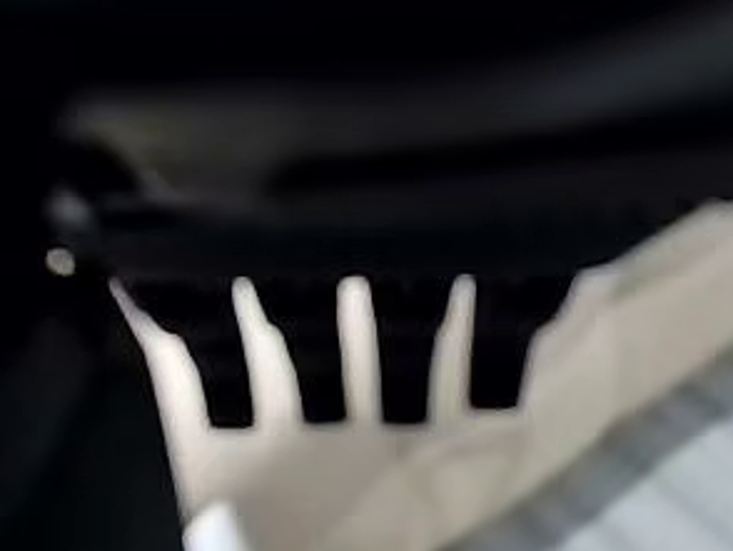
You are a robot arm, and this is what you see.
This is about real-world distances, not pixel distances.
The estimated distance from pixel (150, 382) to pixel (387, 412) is 5.7cm.
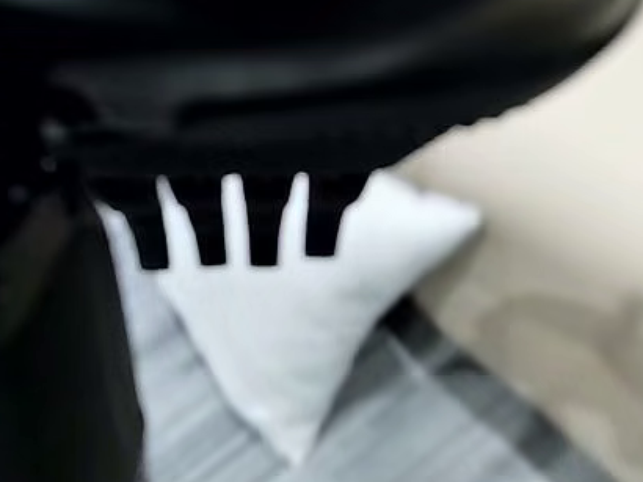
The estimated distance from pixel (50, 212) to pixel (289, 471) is 61.8cm.
